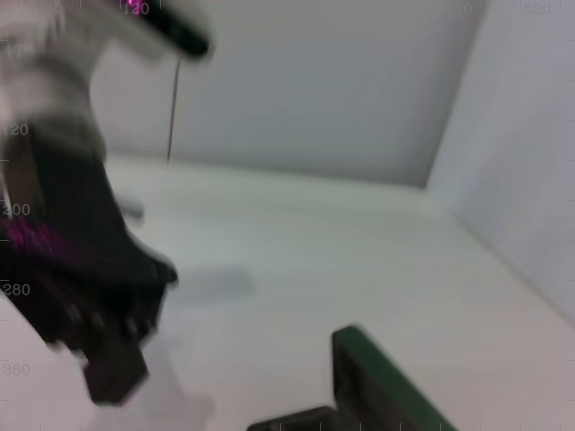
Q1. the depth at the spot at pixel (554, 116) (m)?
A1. 0.601 metres

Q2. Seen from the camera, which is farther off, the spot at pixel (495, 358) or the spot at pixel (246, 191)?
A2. The spot at pixel (246, 191)

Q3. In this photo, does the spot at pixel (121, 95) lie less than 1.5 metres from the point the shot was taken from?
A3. Yep

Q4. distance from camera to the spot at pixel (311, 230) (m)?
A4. 0.672 metres

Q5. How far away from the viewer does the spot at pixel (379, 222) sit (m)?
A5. 0.734 metres

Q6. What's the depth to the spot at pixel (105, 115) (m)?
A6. 0.672 metres

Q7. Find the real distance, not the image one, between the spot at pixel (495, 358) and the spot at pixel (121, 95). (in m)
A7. 0.507 metres

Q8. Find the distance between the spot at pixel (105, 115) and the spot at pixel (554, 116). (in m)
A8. 0.521 metres

